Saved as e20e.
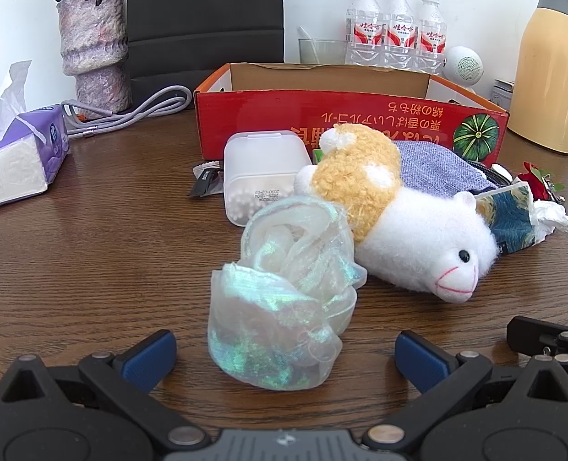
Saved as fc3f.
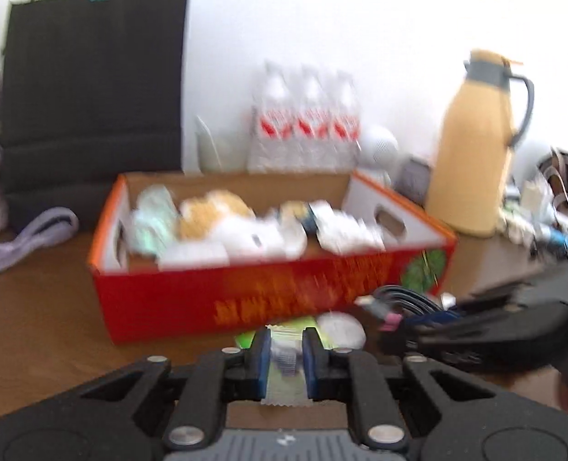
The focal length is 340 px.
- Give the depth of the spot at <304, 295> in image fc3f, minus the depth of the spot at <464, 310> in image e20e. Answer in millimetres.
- 100 mm
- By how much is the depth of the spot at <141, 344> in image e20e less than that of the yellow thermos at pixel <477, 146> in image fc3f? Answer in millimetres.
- 355 mm
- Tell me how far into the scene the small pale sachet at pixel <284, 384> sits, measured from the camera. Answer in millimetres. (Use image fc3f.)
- 124 mm
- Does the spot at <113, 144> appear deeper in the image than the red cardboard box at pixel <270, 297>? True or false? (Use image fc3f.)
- true
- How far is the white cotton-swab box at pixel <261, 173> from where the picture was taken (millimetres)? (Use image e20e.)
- 225 mm
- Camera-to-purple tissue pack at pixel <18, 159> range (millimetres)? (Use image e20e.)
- 258 mm
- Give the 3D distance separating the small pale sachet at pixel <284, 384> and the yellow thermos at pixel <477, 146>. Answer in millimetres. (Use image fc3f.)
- 496 mm
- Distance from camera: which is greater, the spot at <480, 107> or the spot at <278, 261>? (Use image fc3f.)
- the spot at <480, 107>
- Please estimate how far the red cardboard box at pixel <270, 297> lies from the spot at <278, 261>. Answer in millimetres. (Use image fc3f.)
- 34 mm
